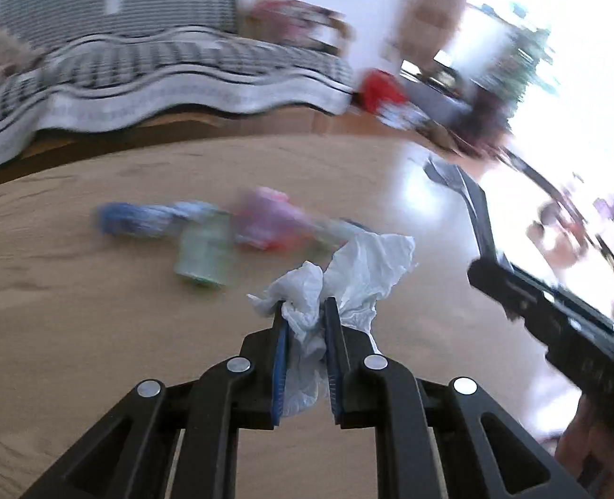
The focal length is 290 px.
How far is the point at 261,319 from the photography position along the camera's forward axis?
0.816ft

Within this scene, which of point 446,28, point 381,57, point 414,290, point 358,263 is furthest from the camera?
point 381,57

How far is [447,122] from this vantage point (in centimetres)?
223.4

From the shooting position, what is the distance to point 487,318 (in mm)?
315

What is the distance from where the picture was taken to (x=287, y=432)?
0.614 feet

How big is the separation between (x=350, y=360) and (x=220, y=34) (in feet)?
4.671

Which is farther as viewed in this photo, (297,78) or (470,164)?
(470,164)

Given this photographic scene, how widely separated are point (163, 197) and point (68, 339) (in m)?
0.200

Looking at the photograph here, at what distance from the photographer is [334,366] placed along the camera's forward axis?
0.265ft

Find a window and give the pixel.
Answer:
(562, 24)

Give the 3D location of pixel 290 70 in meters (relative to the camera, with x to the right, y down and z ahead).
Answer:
(-0.057, -0.617, 0.874)

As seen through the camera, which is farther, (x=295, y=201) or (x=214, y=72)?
(x=214, y=72)

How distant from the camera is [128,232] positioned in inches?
9.85

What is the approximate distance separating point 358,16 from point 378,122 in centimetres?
85.3

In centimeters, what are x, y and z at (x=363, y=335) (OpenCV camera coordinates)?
(1.9, 2.9, 9.5)

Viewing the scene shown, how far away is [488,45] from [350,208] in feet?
9.037

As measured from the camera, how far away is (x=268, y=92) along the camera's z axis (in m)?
0.882

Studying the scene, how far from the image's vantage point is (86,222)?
259 mm
